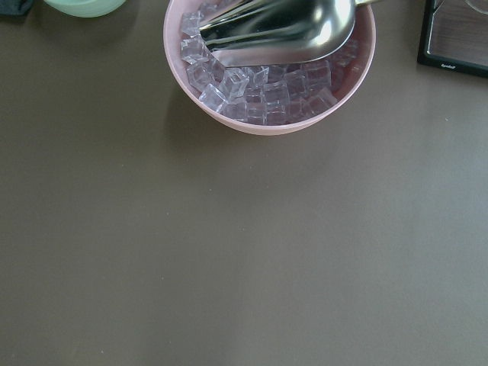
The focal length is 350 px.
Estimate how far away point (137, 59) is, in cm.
43.3
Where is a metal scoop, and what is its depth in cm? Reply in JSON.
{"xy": [253, 32], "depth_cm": 33.9}
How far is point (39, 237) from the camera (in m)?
0.391
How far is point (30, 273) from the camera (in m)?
0.384
